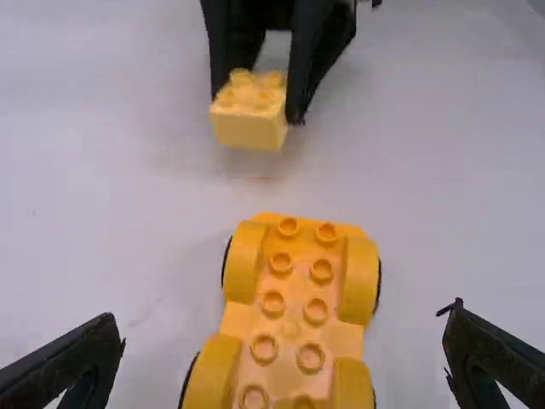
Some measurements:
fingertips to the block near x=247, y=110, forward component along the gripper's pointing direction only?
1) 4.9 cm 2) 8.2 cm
2) 8.2 cm
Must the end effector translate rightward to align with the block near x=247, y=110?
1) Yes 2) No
2) No
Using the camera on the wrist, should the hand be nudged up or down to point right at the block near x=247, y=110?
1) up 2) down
1) up
